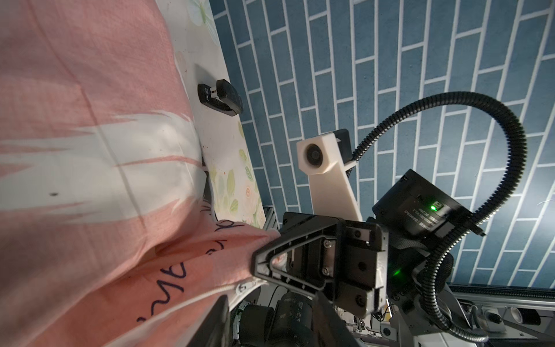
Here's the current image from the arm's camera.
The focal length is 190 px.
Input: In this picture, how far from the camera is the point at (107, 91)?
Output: 10.1 cm
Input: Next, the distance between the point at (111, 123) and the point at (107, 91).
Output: 1.7 cm
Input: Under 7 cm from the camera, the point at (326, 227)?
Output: no
